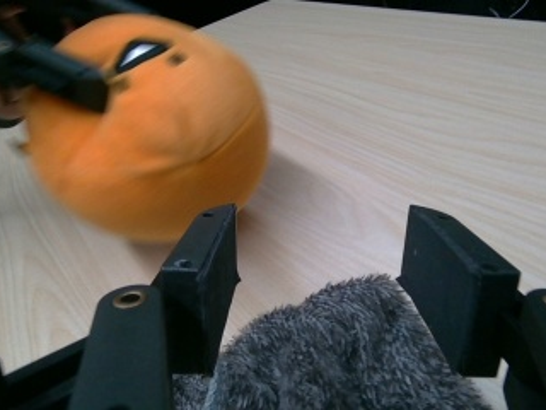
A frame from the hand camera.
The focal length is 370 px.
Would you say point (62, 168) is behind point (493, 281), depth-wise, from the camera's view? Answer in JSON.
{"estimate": true}
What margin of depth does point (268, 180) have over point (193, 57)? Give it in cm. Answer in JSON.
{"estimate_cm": 10.9}
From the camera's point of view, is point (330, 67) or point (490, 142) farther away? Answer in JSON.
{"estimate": "point (330, 67)"}
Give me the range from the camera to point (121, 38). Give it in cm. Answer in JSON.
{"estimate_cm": 17.5}
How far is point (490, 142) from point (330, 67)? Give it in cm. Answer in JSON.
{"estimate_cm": 21.1}
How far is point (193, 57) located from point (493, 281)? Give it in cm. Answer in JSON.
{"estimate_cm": 15.4}
